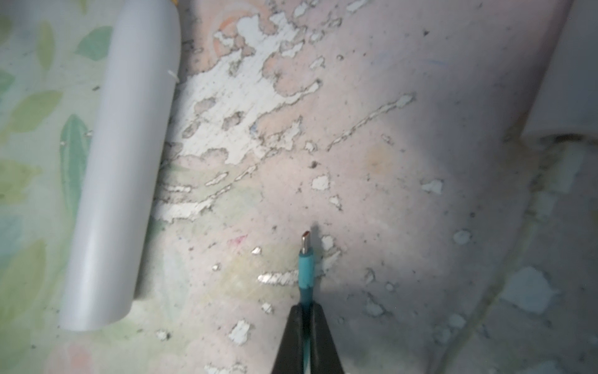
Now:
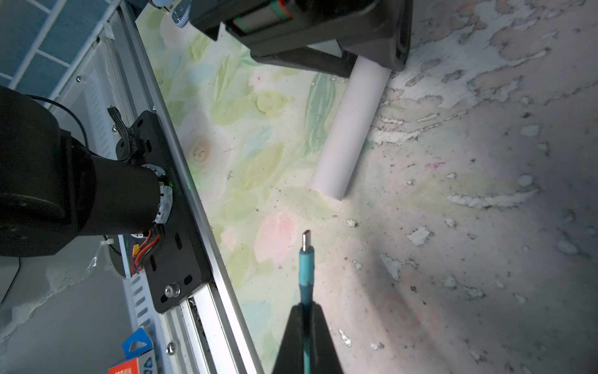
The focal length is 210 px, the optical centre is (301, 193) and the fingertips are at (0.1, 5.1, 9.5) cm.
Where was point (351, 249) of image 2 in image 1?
[169, 368]
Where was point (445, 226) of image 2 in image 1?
[263, 313]
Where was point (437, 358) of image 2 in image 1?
out of view
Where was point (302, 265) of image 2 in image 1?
out of view
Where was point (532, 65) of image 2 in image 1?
[308, 102]
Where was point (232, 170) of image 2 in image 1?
out of view
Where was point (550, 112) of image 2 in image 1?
[334, 159]
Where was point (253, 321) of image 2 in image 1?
out of view
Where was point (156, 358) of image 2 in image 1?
out of view
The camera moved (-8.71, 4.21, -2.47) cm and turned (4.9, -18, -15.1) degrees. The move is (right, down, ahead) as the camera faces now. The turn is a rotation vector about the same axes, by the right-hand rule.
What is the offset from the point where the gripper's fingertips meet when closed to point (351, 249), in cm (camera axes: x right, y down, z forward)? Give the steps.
In image 1: (169, 368)
Lens distortion: small
Corrected for the turn = (169, 368) rotated by (-4.9, 18, 15.1) degrees = (205, 339)
Disparity in x = 205 - 351 = -146 px
Pixels from centre = 205 - 301 = -96 px
Depth = (focal length * move right - pixels from centre * move ahead) / disparity = (210 * (-8.71) - (-96) * (-2.47)) / (-146) = (-1829.1 - 237.12) / (-146) = -2066.22 / (-146) = 14.2 cm
Right of the camera ~ 3.3 cm
Down from the camera ~ 3.5 cm
Offset = (right, down, depth) - fingertips = (3.3, 3.5, 14.2) - (0.1, 5.1, 9.5) = (3.2, -1.6, 4.7) cm
Between the fingers? no
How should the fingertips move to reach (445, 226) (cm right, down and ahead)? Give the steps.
In image 1: (263, 313)
Lens distortion: small
Corrected for the turn = (263, 313) rotated by (-4.9, 18, 15.1) degrees = (295, 328)
Disparity in x = 295 - 445 = -150 px
Pixels from centre = 295 - 301 = -6 px
Depth = (focal length * move right - pixels from centre * move ahead) / disparity = (210 * (-8.71) - (-6) * (-2.47)) / (-150) = (-1829.1 - 14.82) / (-150) = -1843.92 / (-150) = 12.3 cm
Right of the camera = (x - centre x) * depth / focal length = (445 - 301) * 12.3 / 210 = 8.4 cm
Down from the camera = (y - centre y) * depth / focal length = (226 - 193) * 12.3 / 210 = 1.9 cm
Offset = (right, down, depth) - fingertips = (8.4, 1.9, 12.3) - (0.1, 5.1, 9.5) = (8.3, -3.2, 2.8) cm
Between the fingers? no
